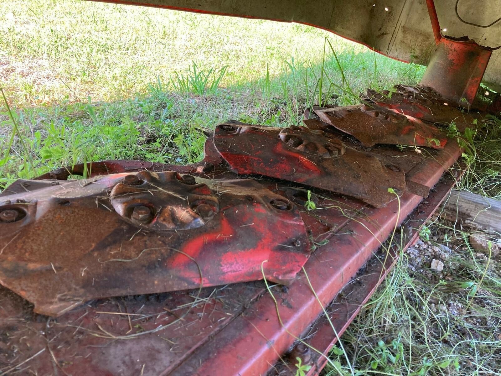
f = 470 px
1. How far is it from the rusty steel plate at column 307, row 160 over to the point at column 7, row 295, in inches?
around 20.9 inches
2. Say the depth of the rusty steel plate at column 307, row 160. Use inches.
around 34.2 inches
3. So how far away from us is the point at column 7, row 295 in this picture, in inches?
around 23.1 inches
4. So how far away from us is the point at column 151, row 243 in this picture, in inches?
around 24.5 inches
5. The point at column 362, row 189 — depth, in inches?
around 33.9 inches
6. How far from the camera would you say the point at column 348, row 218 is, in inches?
around 32.1 inches
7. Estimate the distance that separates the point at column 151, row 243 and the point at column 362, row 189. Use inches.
around 16.6 inches
